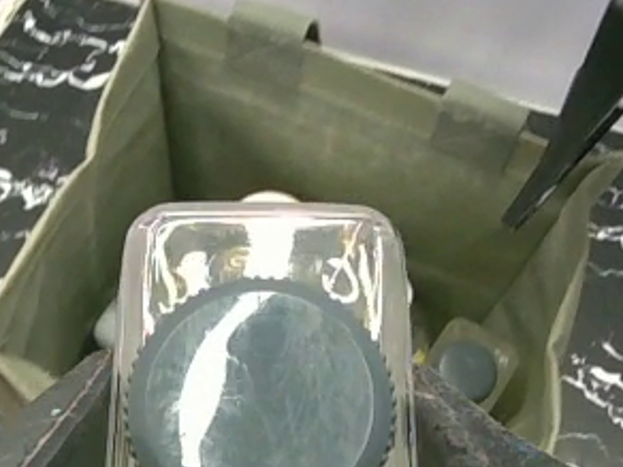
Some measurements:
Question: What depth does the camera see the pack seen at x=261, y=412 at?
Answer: Approximately 106 millimetres.

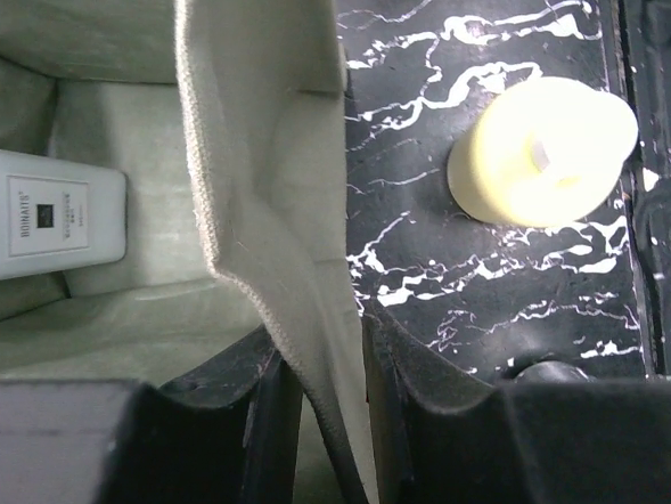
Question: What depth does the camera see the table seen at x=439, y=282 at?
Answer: Approximately 346 millimetres.

